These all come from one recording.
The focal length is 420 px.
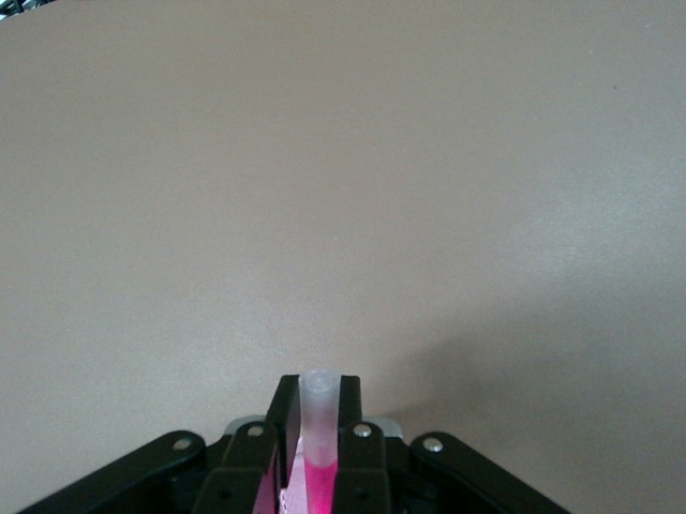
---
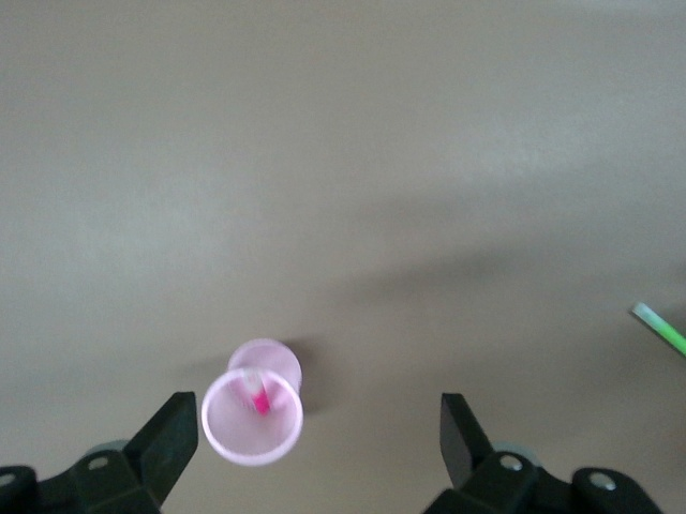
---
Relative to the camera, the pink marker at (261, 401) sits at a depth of forty-five centimetres.
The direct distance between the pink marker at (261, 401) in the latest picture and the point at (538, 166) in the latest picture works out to forty-one centimetres.
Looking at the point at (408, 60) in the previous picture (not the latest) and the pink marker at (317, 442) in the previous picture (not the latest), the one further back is the point at (408, 60) in the previous picture (not the latest).
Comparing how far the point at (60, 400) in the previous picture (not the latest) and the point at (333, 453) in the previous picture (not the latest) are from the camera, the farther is the point at (60, 400) in the previous picture (not the latest).
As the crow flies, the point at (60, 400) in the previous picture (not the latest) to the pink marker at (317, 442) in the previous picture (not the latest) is twenty-five centimetres.
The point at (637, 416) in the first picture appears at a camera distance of twenty-six centimetres.
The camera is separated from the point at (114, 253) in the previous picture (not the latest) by thirty-two centimetres.
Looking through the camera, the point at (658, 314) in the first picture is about twenty-seven centimetres away.
